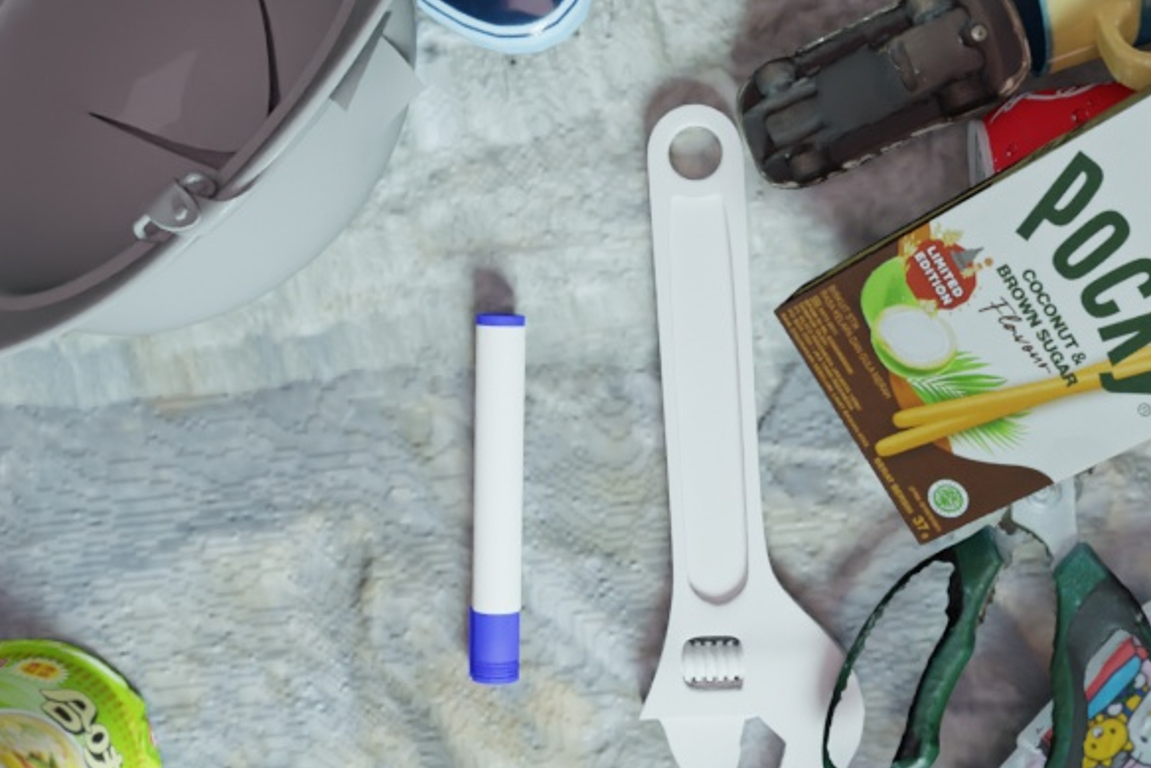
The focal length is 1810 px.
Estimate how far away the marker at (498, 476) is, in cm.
69.6
